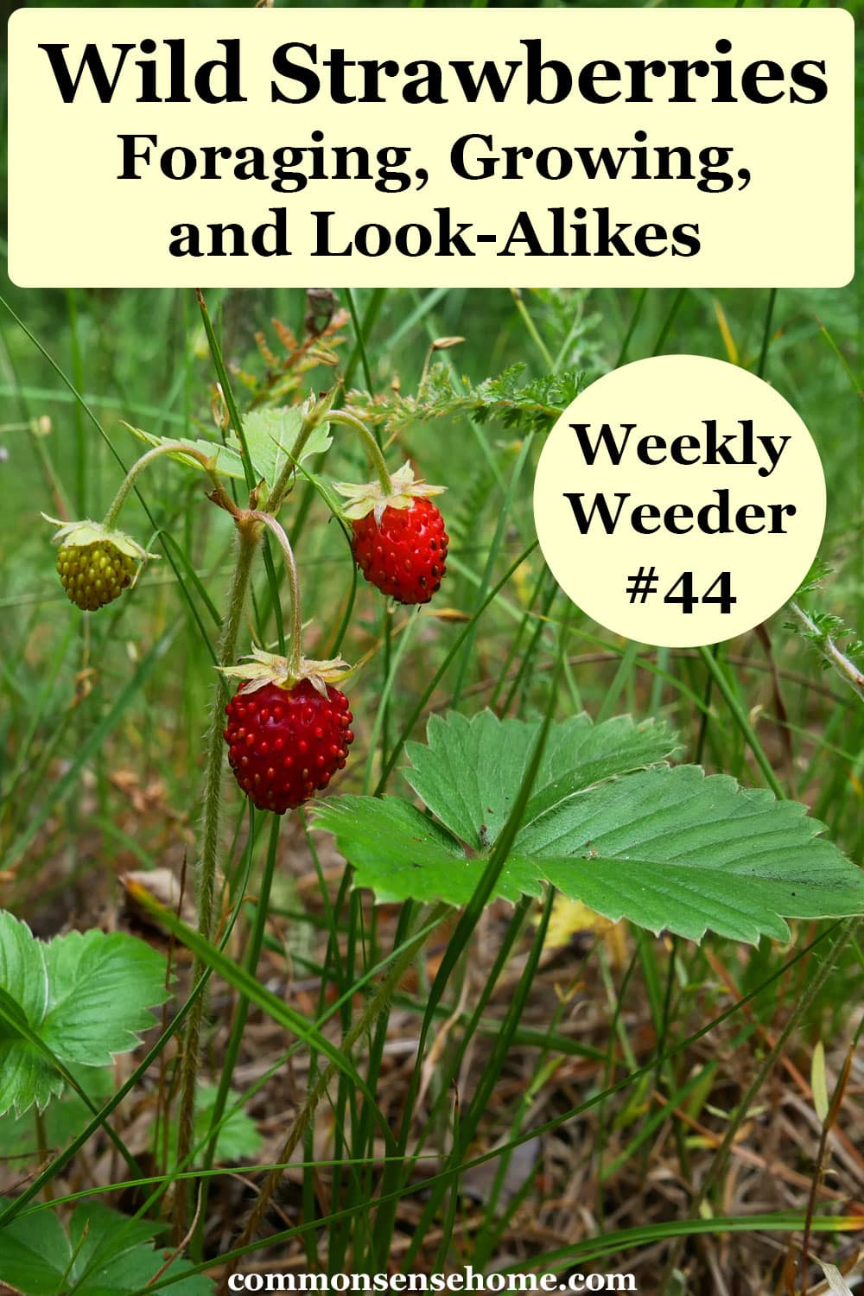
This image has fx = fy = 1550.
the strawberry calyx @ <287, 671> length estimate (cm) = 1.3
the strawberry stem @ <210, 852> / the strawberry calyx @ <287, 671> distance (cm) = 2.1
